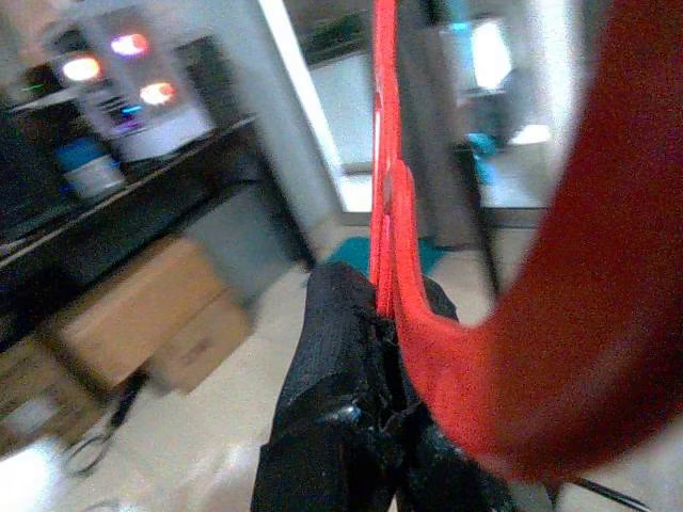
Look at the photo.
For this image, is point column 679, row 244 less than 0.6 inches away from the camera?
No.
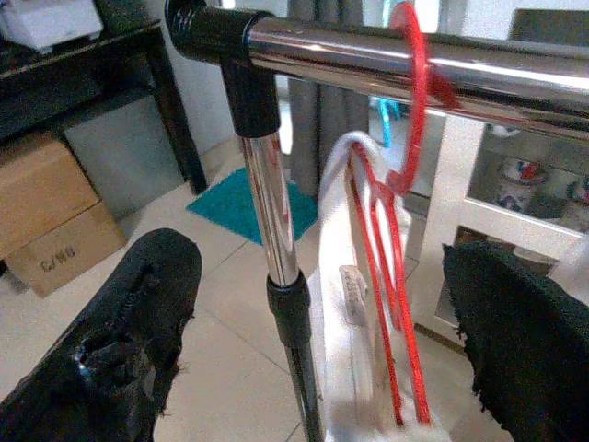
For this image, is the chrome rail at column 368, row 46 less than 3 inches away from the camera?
No.
